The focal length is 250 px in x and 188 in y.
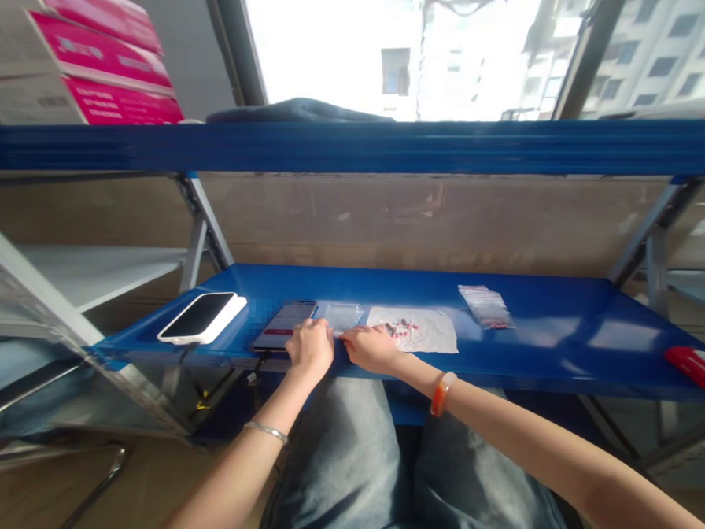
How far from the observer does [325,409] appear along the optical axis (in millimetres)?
421

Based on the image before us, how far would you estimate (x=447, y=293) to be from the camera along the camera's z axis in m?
0.61

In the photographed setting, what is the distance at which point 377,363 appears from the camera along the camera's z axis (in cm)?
34.6

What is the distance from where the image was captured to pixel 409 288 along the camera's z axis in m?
0.66

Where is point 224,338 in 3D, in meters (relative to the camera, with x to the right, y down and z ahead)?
(-0.240, 0.187, 0.525)

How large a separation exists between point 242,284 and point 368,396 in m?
0.51

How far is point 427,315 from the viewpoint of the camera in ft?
1.70

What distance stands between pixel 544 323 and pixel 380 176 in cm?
75.2

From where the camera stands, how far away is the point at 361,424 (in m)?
0.40

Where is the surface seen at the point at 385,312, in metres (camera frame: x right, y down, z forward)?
(0.072, 0.135, 0.535)

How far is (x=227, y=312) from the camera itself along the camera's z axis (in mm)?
535

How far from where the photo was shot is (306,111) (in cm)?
23.2

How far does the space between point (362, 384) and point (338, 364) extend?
0.06 metres

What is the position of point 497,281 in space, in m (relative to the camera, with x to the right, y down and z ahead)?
(0.416, 0.065, 0.674)

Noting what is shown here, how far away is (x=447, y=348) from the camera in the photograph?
0.42 meters
